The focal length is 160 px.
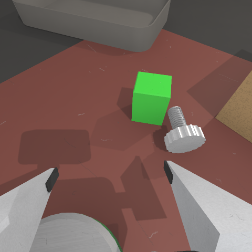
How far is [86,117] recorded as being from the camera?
199 millimetres

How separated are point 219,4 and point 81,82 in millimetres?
450

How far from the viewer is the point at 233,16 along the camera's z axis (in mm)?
376

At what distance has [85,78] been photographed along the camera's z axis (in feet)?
0.791

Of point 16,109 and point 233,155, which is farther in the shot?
point 16,109

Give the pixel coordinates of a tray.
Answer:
[97,27]

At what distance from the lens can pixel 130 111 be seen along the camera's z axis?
0.671 ft

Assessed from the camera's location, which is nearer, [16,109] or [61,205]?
[61,205]

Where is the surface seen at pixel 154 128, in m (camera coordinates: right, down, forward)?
(0.035, 0.003, 0.190)

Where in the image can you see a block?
[150,97]

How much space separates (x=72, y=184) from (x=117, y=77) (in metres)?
0.162

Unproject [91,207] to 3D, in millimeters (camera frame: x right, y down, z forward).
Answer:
(-31, 73, 142)

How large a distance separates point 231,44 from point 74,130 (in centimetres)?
33.9

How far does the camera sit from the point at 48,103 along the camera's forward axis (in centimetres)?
21.3

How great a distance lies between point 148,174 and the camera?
159 mm

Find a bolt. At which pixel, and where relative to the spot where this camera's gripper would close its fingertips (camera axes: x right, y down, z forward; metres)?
(182, 134), offset (0.063, -0.023, 0.025)

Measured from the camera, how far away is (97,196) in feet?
0.483

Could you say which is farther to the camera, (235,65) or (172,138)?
(235,65)

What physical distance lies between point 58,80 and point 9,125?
0.295 ft

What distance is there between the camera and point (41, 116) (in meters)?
0.200
